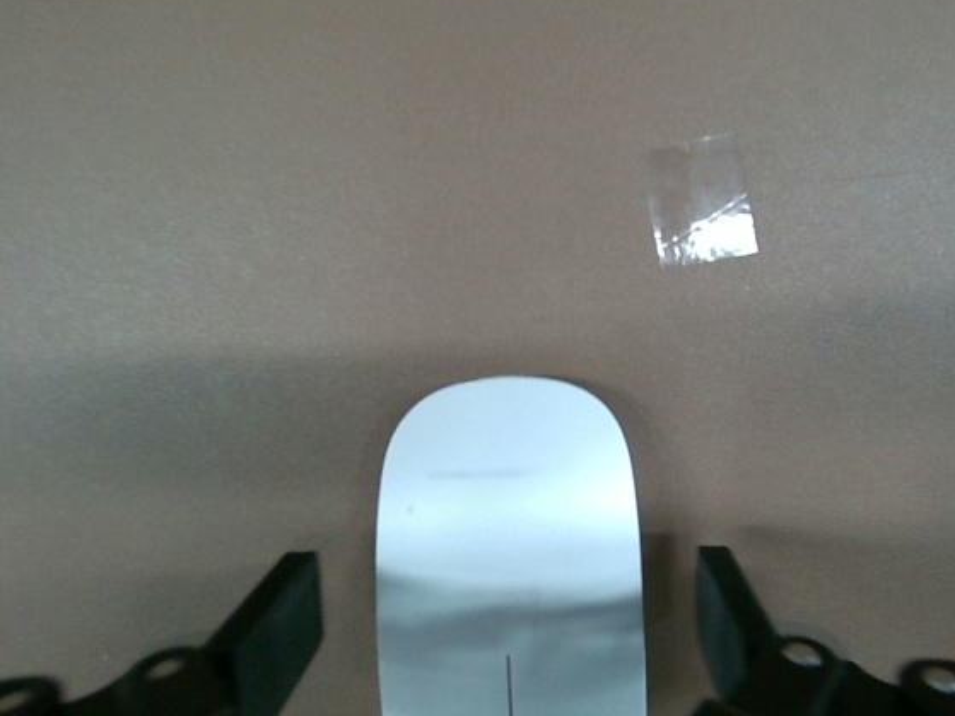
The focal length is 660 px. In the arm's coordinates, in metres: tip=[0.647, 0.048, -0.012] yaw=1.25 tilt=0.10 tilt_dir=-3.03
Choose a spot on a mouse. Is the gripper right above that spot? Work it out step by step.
Mouse: pixel (509, 554)
Spot straight below the gripper: (510, 563)
Gap right in the picture ≈ 0.002 m
Gap up in the picture ≈ 0.009 m
Picture right, in the arm's axes = (cos(yaw), sin(yaw)) = (cos(1.25), sin(1.25)) = (0.315, 0.949)
Picture up, in the arm's axes = (-sin(yaw), cos(yaw)) = (-0.949, 0.315)
Move = gap right × picture right + gap up × picture up = 0.002 × (0.315, 0.949) + 0.009 × (-0.949, 0.315) = (-0.008, 0.005) m
New position = tip + move = (0.647, 0.048) + (-0.008, 0.005) = (0.639, 0.053) m
Distance to move = √((-0.008)² + 0.005²) = 0.009 m
Lined up (within 0.02 m)? 0.009 < 0.02, so yes
